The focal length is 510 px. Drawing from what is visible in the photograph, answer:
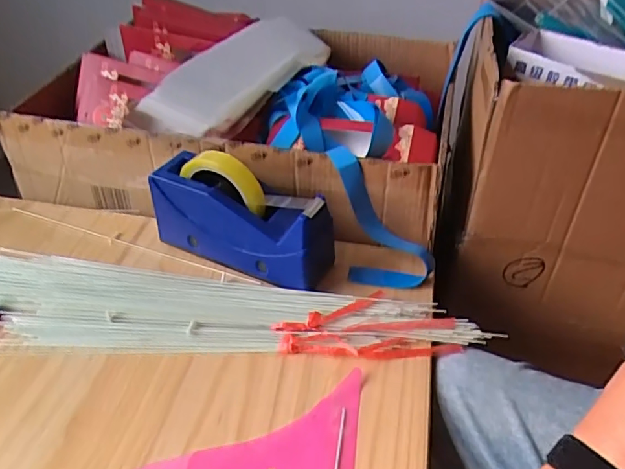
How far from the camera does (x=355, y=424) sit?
0.44 metres

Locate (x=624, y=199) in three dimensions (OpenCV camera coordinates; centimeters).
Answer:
(33.5, -3.7, 55.2)

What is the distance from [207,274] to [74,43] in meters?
1.17

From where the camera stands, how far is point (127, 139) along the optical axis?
640 mm

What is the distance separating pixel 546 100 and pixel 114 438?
0.50 metres

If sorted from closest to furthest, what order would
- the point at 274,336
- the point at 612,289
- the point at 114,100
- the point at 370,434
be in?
the point at 370,434 < the point at 274,336 < the point at 612,289 < the point at 114,100

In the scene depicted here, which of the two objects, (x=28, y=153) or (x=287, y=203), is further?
(x=28, y=153)

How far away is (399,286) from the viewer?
22.23 inches

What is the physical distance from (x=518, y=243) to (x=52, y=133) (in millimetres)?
605

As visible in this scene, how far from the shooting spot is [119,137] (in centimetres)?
64.0

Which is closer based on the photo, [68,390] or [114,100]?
[68,390]

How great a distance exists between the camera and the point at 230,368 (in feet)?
1.58

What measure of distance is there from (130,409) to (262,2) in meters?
0.90

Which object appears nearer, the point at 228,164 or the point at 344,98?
the point at 228,164

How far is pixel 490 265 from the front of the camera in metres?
0.64

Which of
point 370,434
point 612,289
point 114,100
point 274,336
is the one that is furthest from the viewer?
point 114,100

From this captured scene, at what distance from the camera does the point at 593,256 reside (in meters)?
0.59

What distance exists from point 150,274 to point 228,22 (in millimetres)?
528

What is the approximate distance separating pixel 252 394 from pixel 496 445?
21.3 cm

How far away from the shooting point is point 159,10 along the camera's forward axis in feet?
2.97

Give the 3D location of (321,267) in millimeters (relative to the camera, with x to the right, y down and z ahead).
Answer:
(10, 36, 571)

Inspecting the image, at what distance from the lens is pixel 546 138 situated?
1.679 feet

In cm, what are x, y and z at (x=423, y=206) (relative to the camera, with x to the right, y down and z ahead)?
(12.6, -3.2, 58.5)
